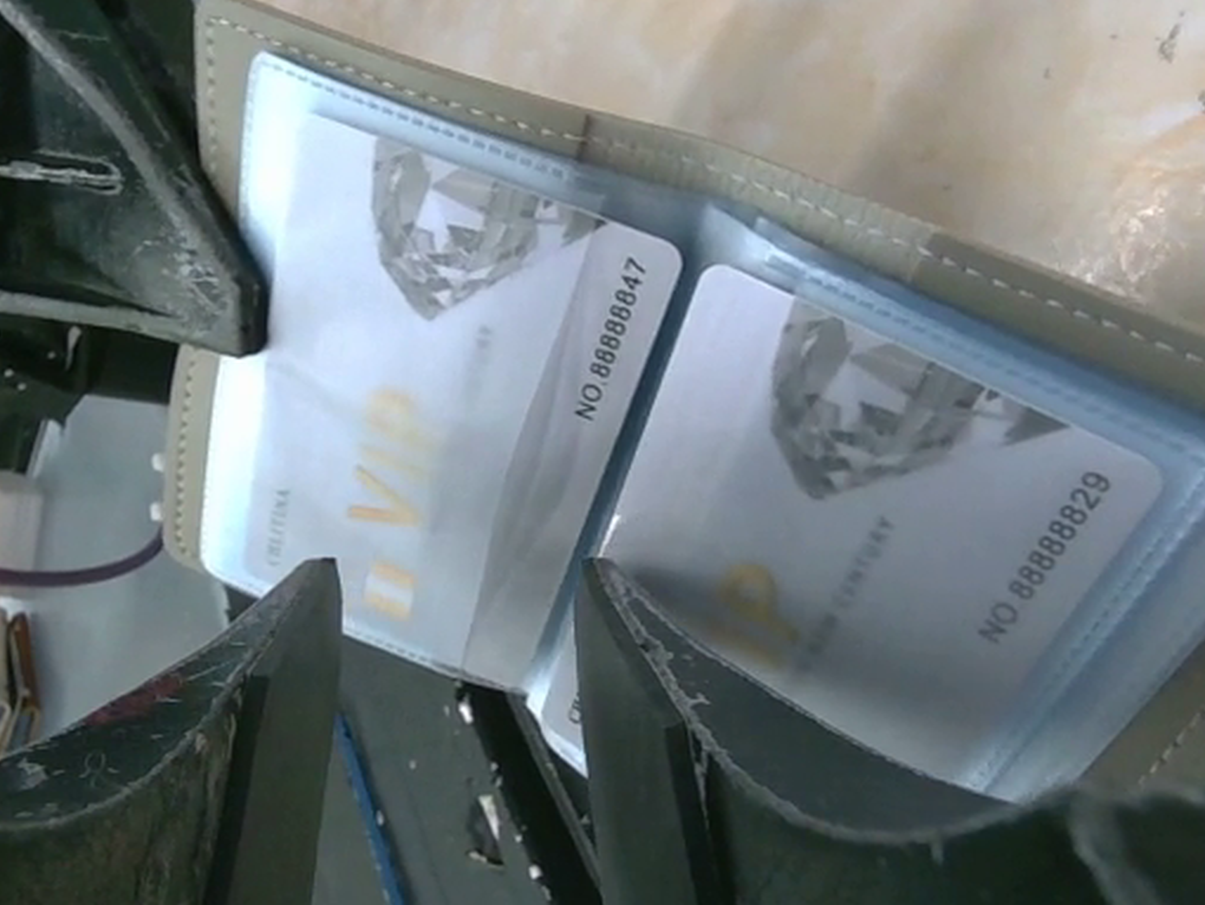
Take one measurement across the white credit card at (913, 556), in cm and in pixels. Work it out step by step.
Actual span ≈ 5.5 cm
Edges: (645, 428), (1062, 628)
Span in the image = √((1062 - 645)² + (628 - 428)²) = 462 px
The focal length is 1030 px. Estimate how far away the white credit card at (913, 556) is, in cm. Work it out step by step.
Distance = focal length × actual span / span in the image = 1030 × 5.5 / 462 = 12.3 cm
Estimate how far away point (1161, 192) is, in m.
0.150
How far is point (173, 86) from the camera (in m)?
0.160
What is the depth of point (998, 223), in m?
0.171
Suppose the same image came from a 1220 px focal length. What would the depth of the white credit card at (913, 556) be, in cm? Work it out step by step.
Distance = focal length × actual span / span in the image = 1220 × 5.5 / 462 = 14.5 cm
